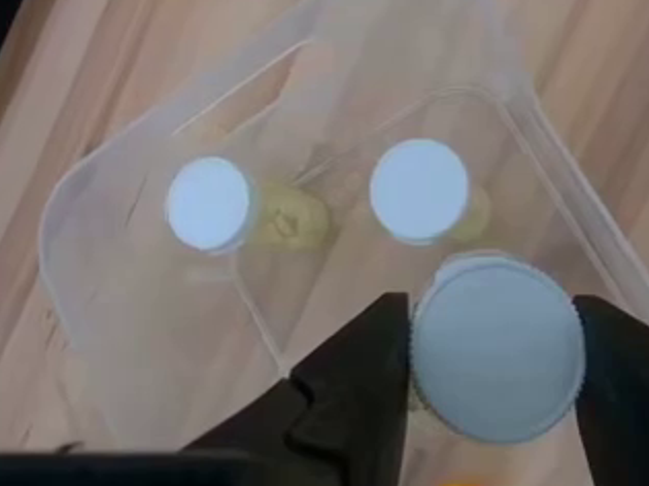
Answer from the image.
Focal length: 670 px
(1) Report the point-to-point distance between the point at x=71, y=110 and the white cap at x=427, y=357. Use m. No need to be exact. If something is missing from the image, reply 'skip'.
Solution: 0.23
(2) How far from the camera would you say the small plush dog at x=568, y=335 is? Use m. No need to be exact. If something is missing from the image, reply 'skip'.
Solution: skip
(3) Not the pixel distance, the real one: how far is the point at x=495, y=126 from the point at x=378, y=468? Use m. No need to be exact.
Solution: 0.16
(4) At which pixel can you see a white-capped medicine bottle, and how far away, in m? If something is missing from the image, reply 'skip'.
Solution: x=495, y=349, 0.09 meters
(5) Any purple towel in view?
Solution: No.
